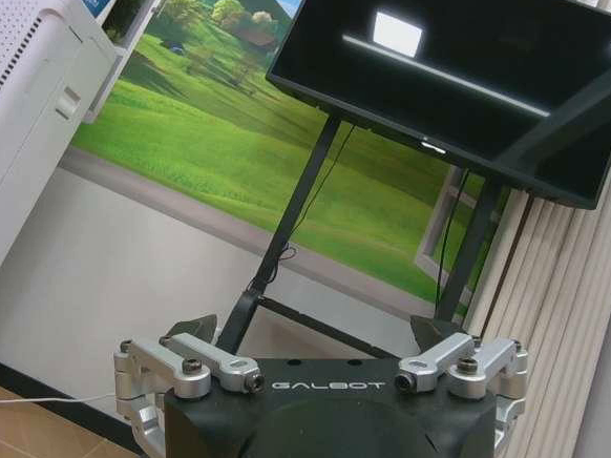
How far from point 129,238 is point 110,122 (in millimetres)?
412

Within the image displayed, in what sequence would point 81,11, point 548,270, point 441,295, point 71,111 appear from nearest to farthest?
point 81,11
point 71,111
point 548,270
point 441,295

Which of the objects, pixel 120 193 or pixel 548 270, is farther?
pixel 120 193

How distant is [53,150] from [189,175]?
1.322 feet

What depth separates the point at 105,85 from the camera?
1401mm

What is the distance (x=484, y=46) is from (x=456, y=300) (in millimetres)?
732

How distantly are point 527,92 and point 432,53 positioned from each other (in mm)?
288

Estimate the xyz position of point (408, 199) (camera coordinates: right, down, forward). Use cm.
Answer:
(34.2, -9.9, 137.5)

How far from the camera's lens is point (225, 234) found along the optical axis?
1.338m

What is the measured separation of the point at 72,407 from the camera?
1.240 metres

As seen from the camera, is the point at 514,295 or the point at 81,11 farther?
the point at 514,295

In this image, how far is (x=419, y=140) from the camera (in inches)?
44.96

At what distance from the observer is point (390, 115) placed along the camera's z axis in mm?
1149

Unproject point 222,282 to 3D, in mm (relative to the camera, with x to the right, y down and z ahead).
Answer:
(-269, 171, 1316)

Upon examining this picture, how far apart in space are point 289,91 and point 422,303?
0.774m

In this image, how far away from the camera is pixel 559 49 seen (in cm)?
118.1

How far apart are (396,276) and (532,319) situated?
1.318 ft

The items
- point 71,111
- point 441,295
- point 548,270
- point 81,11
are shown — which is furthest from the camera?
point 441,295

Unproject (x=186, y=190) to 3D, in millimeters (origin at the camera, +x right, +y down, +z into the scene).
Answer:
(-397, -127, 1355)

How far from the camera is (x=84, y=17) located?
1.002 meters

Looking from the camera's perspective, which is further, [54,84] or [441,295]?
[441,295]

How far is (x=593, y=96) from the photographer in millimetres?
1160

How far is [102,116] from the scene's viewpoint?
1.385m
